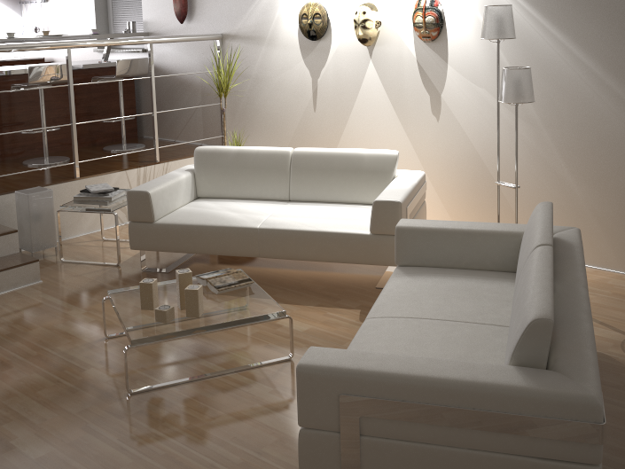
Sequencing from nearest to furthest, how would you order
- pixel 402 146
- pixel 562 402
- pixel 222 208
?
pixel 562 402
pixel 222 208
pixel 402 146

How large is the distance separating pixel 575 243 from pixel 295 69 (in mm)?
3352

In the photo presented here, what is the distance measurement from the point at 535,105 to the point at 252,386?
2.65 metres

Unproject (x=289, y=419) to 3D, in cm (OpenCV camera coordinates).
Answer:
(-9, 75, 334)

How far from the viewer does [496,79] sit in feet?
16.7

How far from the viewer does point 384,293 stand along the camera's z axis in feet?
11.8

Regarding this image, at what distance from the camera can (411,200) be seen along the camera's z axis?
4.73 metres

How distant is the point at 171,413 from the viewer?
3.42 metres

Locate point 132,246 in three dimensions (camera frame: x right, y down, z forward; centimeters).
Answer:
(-115, 7, 503)

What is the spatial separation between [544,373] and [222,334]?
216cm

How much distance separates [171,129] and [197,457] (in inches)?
195

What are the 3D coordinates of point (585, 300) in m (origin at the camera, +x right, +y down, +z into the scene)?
(0.99, 0.24, 2.89)

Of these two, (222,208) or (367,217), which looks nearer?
(367,217)

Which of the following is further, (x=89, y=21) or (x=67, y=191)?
(x=89, y=21)

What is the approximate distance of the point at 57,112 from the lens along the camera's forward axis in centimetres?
714

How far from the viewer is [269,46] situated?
21.1 ft

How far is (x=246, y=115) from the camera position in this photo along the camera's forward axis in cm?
682

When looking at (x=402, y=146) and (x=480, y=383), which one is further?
(x=402, y=146)

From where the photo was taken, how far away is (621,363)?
371cm

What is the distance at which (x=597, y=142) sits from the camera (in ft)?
15.6

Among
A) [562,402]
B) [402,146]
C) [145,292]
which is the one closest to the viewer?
[562,402]

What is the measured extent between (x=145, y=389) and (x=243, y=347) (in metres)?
0.59

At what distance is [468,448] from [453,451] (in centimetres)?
5
